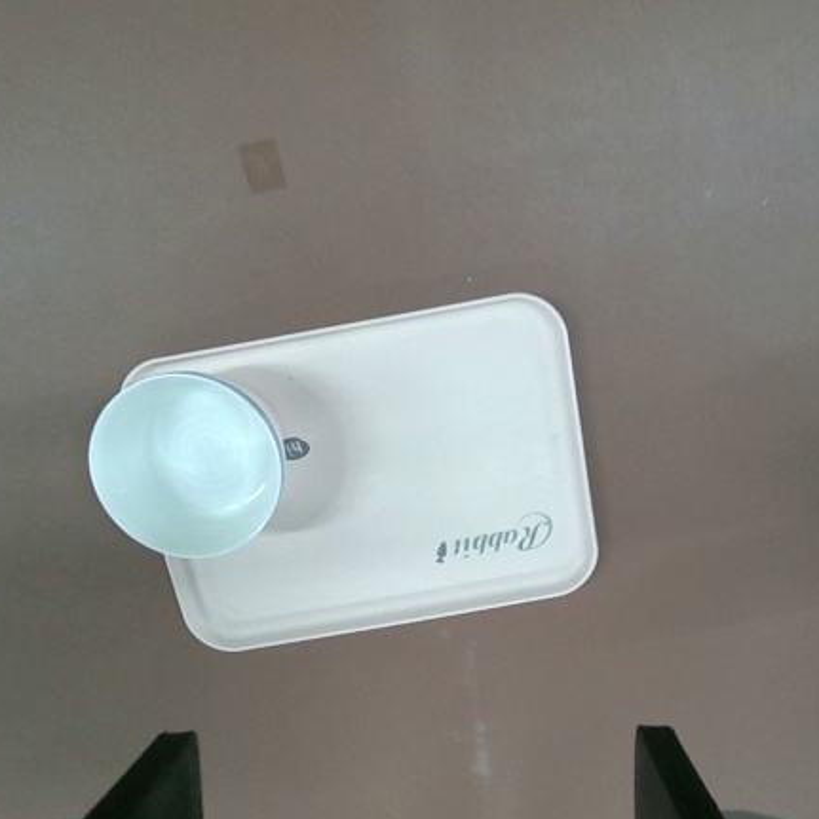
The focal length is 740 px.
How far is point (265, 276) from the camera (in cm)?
48.4
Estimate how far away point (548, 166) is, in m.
0.47
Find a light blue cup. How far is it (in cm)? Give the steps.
Location: (185, 451)
Edge pixels: (187, 373), (187, 557)
Span in the image = 557 - 373 = 184 px
Actual span: about 11.9 cm
Distance = focal length * actual span / span in the image = 740 * 11.9 / 184 = 47.9 cm
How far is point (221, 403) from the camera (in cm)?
48.4
